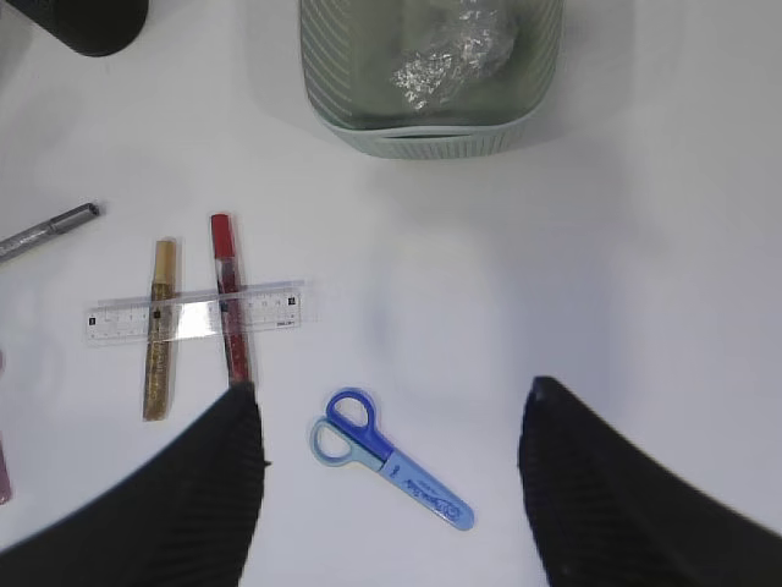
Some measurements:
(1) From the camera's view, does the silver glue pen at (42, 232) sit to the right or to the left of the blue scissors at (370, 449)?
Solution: left
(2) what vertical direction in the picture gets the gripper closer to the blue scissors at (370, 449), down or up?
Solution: down
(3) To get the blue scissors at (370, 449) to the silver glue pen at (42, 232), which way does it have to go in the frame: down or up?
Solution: up
